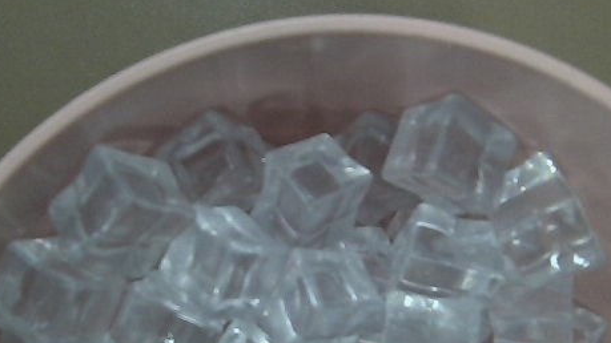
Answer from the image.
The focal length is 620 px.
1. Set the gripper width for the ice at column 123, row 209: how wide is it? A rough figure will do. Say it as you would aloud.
One inch
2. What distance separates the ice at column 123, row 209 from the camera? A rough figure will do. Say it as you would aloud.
Six inches
